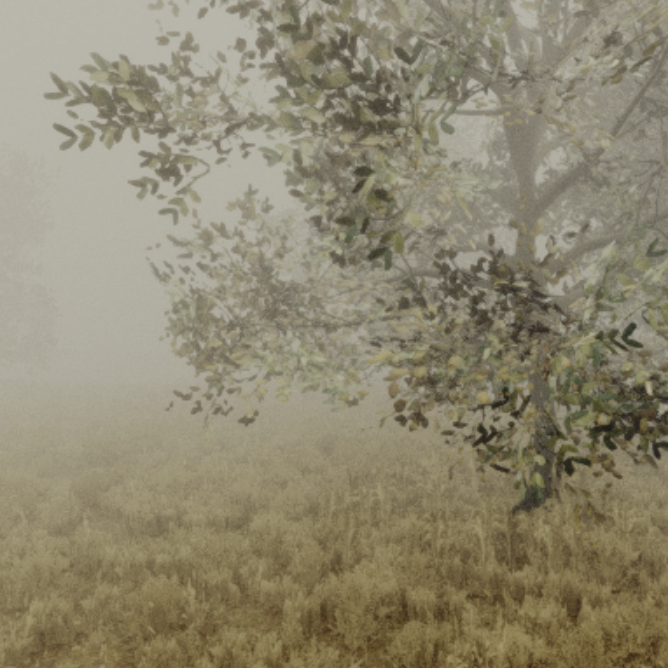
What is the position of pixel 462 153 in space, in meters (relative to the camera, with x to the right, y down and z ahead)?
(6.90, -9.53, 29.16)

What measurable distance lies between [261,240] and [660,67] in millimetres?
6023

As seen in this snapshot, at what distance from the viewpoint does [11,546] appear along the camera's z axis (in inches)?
302

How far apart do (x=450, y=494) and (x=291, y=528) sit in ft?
10.7

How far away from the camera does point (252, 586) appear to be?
6.52 metres

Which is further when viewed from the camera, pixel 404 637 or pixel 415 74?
pixel 404 637

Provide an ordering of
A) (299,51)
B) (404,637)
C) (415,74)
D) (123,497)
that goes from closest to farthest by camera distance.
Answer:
1. (415,74)
2. (404,637)
3. (299,51)
4. (123,497)

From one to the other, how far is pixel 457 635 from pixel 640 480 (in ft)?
21.8

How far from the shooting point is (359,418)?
20442 mm

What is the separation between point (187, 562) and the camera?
23.4 feet

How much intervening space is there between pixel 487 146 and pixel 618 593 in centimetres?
880

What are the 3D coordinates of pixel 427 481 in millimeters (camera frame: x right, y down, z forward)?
(1570, 2433, 9037)

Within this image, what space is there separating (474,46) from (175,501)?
7.93 metres

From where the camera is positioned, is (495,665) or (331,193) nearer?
(495,665)

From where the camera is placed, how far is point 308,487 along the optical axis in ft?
33.1

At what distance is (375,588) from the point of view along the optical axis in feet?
17.8

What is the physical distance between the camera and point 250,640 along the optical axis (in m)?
5.35

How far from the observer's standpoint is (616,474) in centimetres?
545

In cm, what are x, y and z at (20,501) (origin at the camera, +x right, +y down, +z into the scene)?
(-504, 273, 961)

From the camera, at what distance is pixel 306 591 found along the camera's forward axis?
6496 millimetres

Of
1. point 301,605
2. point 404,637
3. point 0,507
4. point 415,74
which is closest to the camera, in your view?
point 415,74

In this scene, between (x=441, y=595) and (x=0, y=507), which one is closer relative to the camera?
(x=441, y=595)

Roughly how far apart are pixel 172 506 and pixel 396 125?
702 cm
